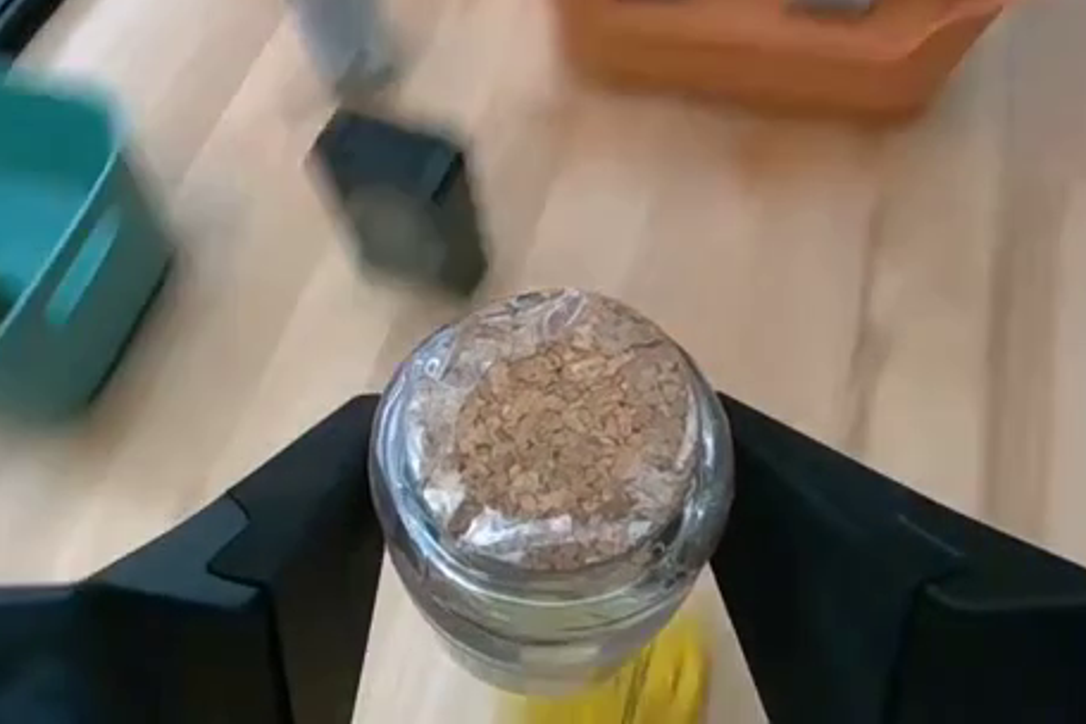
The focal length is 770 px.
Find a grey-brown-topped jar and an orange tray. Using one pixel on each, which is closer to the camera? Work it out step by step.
Grey-brown-topped jar: at (553, 439), depth ≈ 7.7 cm
Orange tray: at (727, 44), depth ≈ 33.6 cm
Depths: 7.7 < 33.6
Closer: grey-brown-topped jar
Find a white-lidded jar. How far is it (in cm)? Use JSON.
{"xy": [341, 48], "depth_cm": 38.6}
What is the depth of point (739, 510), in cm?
8.6
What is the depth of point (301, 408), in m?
0.330
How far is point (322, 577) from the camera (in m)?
0.071
